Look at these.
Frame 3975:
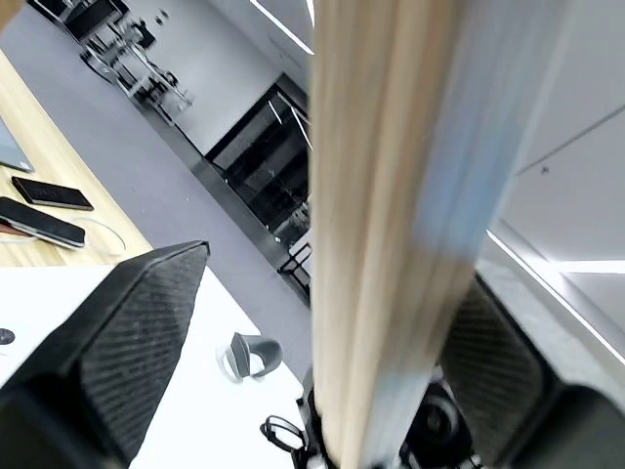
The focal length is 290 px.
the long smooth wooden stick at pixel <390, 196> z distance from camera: 0.044 m
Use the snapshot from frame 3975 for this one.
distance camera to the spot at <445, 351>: 0.067 m
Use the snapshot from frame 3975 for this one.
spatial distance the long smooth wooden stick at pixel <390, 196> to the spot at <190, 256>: 0.062 m
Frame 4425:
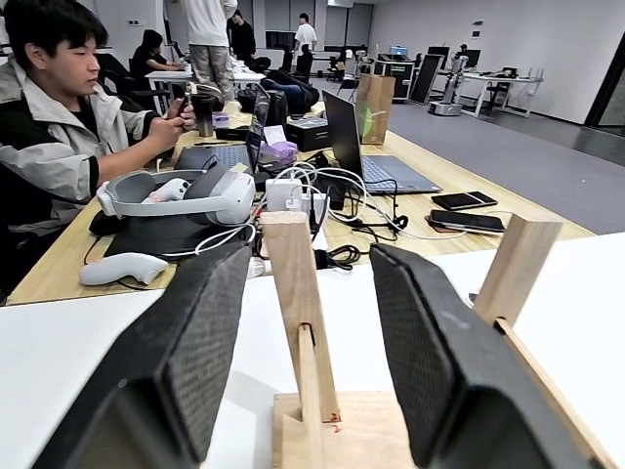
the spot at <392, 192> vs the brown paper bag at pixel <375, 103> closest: the spot at <392, 192>
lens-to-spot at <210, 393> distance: 0.069 m
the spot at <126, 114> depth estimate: 1.071 m
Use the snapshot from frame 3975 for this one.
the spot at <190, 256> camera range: 0.084 m
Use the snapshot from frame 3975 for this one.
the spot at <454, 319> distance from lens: 0.064 m
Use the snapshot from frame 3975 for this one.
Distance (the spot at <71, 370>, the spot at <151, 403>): 0.028 m
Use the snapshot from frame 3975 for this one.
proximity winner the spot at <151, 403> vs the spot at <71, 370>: the spot at <71, 370>
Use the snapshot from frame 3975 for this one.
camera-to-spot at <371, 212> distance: 0.046 m
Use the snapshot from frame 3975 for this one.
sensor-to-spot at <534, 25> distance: 0.036 m
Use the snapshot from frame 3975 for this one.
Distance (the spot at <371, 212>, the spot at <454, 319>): 0.035 m
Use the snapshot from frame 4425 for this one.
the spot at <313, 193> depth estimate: 0.635 m
